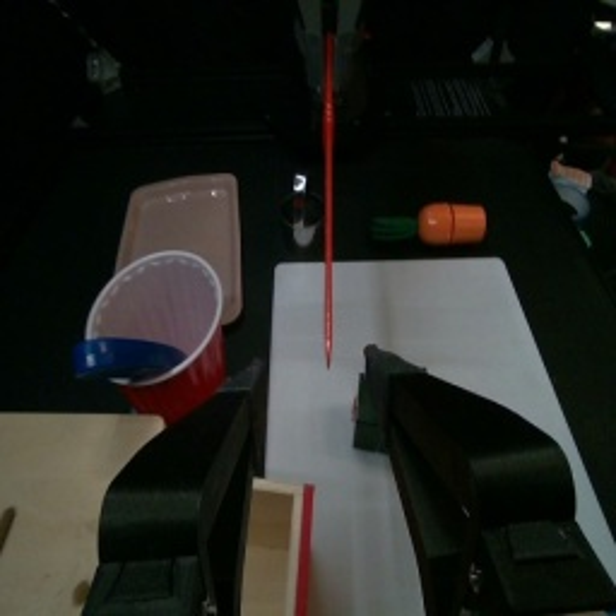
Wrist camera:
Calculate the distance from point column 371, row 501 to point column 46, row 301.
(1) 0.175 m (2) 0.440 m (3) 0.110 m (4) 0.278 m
2
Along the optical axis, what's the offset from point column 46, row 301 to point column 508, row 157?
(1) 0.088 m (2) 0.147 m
2
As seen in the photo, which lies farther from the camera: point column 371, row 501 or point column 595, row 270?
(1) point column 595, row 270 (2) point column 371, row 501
1
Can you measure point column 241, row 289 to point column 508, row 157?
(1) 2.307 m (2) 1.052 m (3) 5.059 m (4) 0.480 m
4
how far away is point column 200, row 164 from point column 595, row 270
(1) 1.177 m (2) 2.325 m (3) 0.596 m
3
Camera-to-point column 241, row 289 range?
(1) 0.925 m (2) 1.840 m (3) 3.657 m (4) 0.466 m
4
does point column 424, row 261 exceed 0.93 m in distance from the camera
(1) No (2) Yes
1
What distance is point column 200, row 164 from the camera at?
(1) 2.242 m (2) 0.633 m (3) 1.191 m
2
